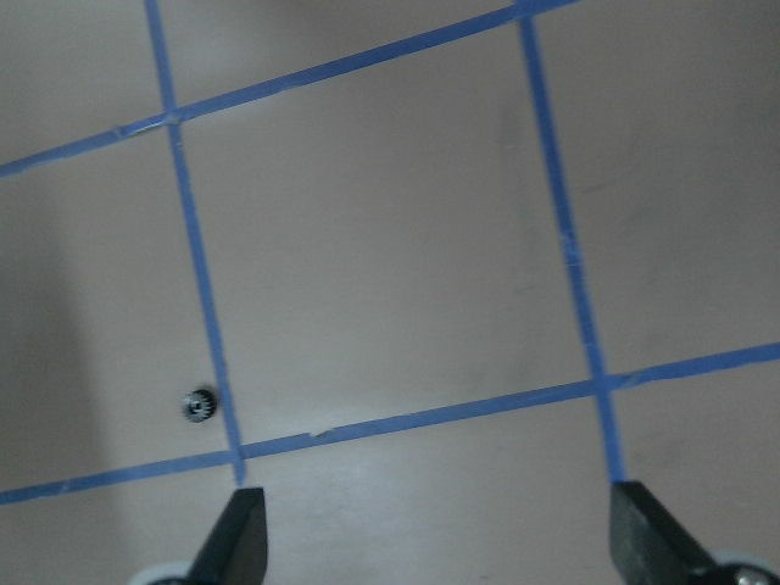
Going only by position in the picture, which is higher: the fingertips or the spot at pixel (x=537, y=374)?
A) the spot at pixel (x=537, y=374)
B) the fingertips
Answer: A) the spot at pixel (x=537, y=374)
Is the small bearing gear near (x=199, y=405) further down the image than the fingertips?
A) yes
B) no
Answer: B) no
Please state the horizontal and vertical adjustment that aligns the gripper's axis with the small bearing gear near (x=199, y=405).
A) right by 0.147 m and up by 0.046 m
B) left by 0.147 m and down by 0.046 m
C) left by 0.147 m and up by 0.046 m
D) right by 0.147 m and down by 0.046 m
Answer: B) left by 0.147 m and down by 0.046 m
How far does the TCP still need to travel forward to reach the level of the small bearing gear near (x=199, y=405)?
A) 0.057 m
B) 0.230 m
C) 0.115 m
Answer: B) 0.230 m
